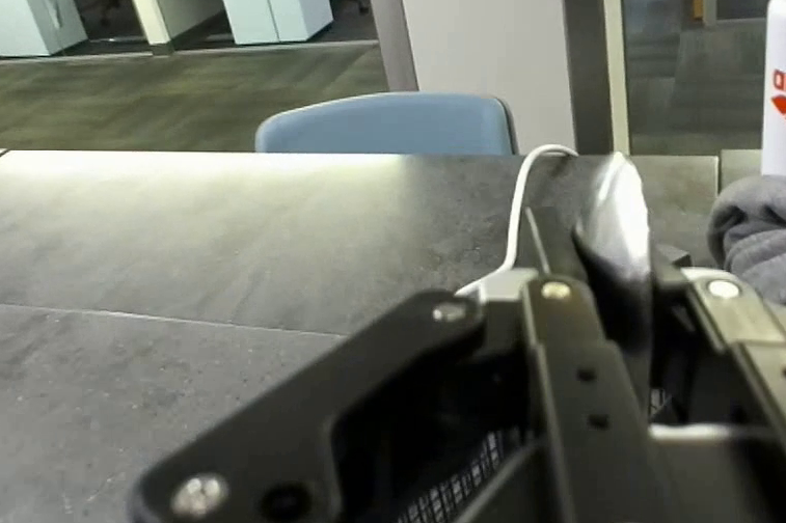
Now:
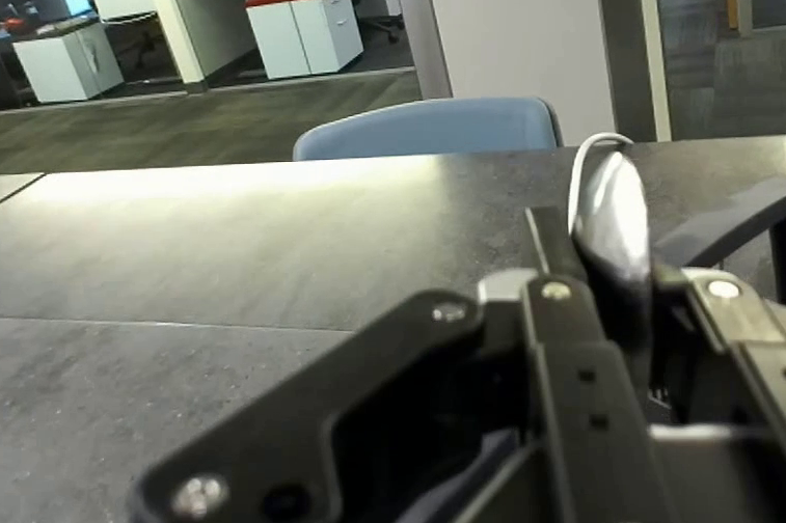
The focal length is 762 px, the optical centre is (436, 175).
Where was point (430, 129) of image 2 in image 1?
[390, 121]
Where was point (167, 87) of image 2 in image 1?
[132, 47]
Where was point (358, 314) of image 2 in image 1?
[308, 314]
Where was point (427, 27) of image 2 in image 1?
[393, 14]
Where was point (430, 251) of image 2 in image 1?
[379, 254]
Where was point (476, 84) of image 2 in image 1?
[439, 71]
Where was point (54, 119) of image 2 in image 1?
[13, 75]
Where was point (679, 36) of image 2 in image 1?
[644, 23]
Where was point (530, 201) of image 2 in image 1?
[475, 208]
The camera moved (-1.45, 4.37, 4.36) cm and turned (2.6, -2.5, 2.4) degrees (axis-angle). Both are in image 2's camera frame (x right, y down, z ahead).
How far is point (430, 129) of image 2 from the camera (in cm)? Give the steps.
Match in image 1: (390, 121)
Lens distortion: small
With the camera's turn undone = (390, 121) rotated by (-2.6, 2.5, -2.4) degrees = (422, 157)
Shift in y = 157 - 129 = 28 px
Pixels from centre = 157 - 175 = -18 px
Depth = (focal length * move down - pixels from centre * move ahead) / shift = (762 * 4.37 - (-18) * 4.36) / 28 = (3329.94 - (-78.48)) / 28 = 3408.42 / 28 = 121.7 cm
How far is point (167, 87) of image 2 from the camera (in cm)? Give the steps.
Match in image 1: (132, 47)
Lens distortion: small
With the camera's turn undone = (132, 47) rotated by (-2.6, 2.5, -2.4) degrees = (167, 96)
Shift in y = 96 - 87 = 9 px, too small to triangulate
Depth by eye: about 519.6 cm
